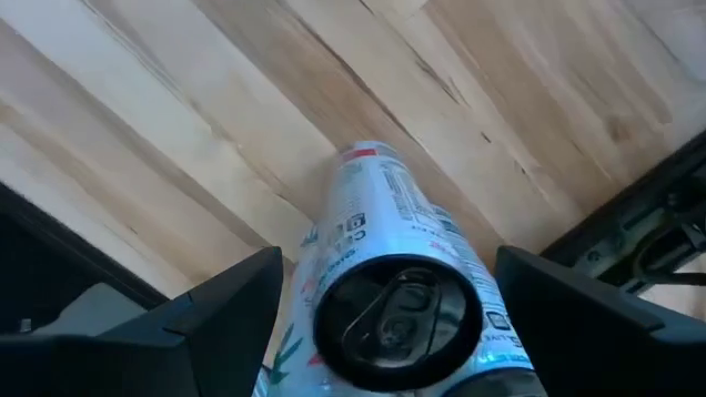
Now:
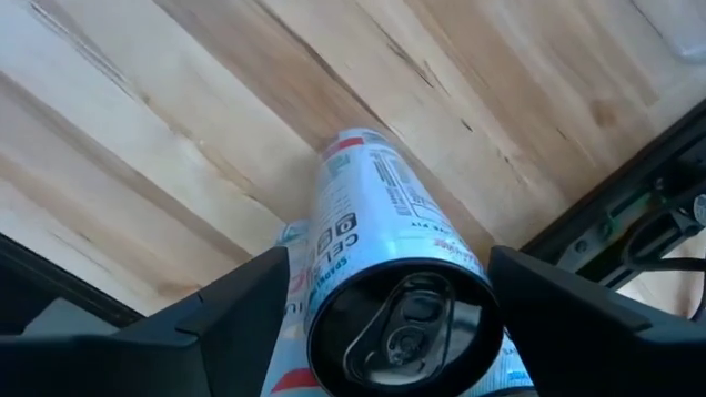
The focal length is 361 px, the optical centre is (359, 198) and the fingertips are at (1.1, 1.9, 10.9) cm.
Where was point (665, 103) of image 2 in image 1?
[679, 123]
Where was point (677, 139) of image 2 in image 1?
[691, 157]
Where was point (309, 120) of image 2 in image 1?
[339, 127]
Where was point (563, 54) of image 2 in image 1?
[581, 74]
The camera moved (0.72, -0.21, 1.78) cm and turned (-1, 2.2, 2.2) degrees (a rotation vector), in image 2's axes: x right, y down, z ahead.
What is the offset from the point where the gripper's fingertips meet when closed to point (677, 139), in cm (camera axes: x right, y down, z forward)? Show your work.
Same point in image 1: (691, 157)
Lens distortion: small
Corrected for the turn = (691, 157) rotated by (1, -2.2, -2.2) degrees = (665, 140)
Shift in x = 665 - 677 = -12 px
Pixels from centre = 665 - 359 = 306 px
Depth = (focal length * move right - pixels from centre * move ahead) / shift = (361 * 0.72 - 306 * 1.78) / (-12) = (259.92 - 544.68) / (-12) = -284.76 / (-12) = 23.7 cm
Right of the camera: about 21.2 cm
Down from the camera: about -4.0 cm
Offset = (right, down, depth) - fingertips = (21.2, -4.0, 23.7) - (1.1, 1.9, 10.9) = (20.1, -5.9, 12.8) cm
If I closed now, would that point be between the fingertips? no
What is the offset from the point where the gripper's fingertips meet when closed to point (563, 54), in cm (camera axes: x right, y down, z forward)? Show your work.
Same point in image 1: (581, 74)
Lens distortion: small
Corrected for the turn = (581, 74) rotated by (1, -2.2, -2.2) degrees = (559, 62)
Shift in y = 62 - 54 = 8 px, too small to triangulate
Depth by eye: about 22.7 cm
Right of the camera: about 13.0 cm
Down from the camera: about -9.1 cm
Offset = (right, down, depth) - fingertips = (13.0, -9.1, 22.7) - (1.1, 1.9, 10.9) = (11.9, -11.0, 11.8) cm
If I closed now, would that point be between the fingertips? no
